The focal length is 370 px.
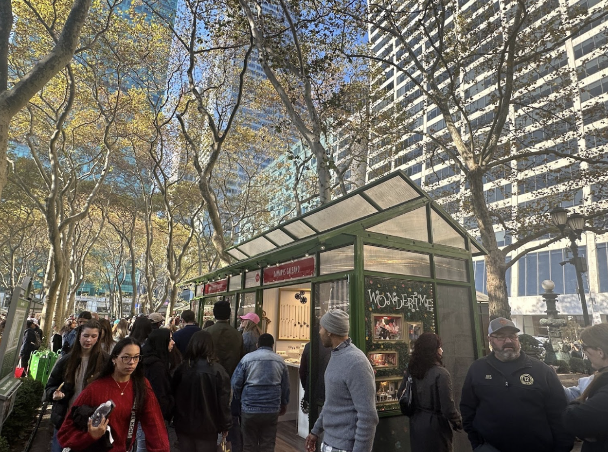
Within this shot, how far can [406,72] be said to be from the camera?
461 inches

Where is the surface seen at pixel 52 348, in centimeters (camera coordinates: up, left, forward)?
(-328, 672, 986)

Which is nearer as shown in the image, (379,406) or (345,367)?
(345,367)

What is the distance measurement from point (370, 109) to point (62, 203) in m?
13.8

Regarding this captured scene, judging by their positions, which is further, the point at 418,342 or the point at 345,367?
the point at 418,342

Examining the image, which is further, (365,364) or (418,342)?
(418,342)

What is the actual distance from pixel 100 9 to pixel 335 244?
533 inches

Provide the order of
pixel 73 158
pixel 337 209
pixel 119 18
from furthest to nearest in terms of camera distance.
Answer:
1. pixel 73 158
2. pixel 119 18
3. pixel 337 209

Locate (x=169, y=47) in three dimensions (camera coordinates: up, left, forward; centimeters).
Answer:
(732, 553, 1501)

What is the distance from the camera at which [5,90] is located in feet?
19.7

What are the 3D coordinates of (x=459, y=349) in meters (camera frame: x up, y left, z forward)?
(-1.94, -2.45, 5.94)

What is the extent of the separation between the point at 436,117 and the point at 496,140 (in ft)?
110

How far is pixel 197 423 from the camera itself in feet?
11.4

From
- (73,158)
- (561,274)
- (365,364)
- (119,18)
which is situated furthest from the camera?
(561,274)

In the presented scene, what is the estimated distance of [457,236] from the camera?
670 cm

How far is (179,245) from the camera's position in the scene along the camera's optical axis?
1331 inches

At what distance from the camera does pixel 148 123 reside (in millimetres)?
17678

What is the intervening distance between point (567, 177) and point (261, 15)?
13320mm

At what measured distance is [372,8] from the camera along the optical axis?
11468mm

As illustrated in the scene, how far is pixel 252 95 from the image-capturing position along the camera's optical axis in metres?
18.4

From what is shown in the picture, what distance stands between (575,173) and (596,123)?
1724cm

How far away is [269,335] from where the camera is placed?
4531 millimetres

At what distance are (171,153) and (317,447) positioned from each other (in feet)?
62.2
